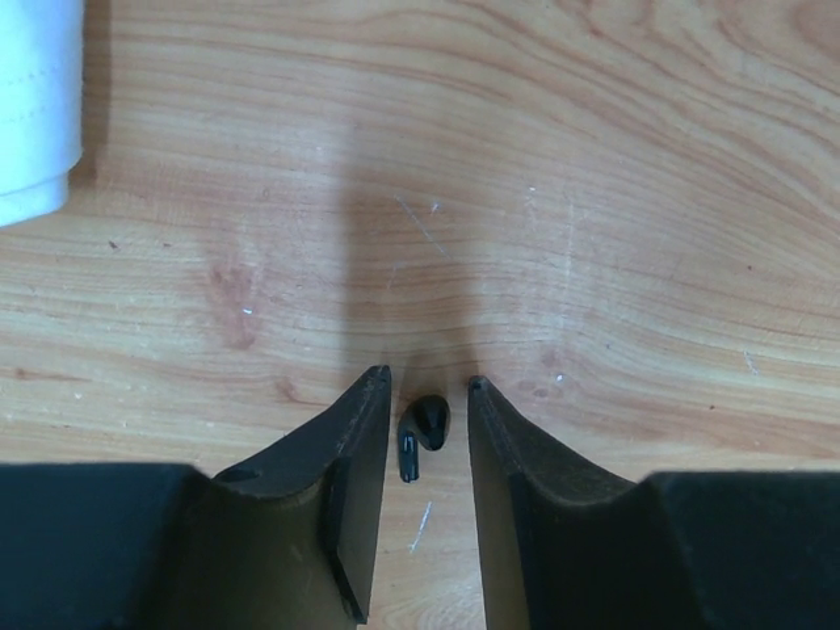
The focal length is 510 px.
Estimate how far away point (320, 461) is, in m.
0.08
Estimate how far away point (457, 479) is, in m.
0.17
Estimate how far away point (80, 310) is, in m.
0.14
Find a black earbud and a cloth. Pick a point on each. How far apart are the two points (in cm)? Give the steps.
Black earbud: pixel (424, 423), depth ~ 15.2 cm
Cloth: pixel (40, 29), depth ~ 10.3 cm
Offset across the image ~ 11.9 cm
Depth offset = 15.2 - 10.3 = 4.9 cm
Straight-line distance = sqrt(offset across the image**2 + depth offset**2) = sqrt(11.9**2 + 4.9**2) = 12.9 cm
